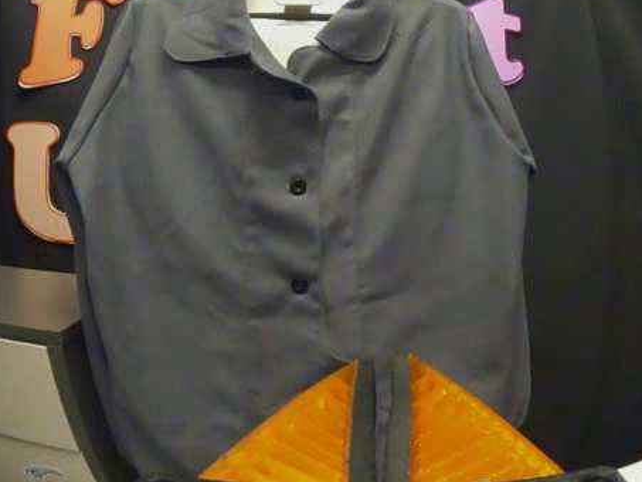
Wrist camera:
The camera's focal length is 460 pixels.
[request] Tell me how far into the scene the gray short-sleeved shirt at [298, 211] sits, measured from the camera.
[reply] Measured from the camera, the gray short-sleeved shirt at [298, 211] is 401 mm away.
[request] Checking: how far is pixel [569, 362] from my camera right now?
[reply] In camera coordinates, pixel [569, 362] has a depth of 1209 mm.
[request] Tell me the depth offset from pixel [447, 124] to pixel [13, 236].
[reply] Along the optical axis, pixel [13, 236] is offset behind pixel [447, 124] by 585 mm.
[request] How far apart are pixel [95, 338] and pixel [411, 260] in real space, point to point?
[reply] The distance separating pixel [95, 338] and pixel [411, 260] is roughly 313 mm.
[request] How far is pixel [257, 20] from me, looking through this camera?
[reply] In camera coordinates, pixel [257, 20] has a depth of 417 mm.
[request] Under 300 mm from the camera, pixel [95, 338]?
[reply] no
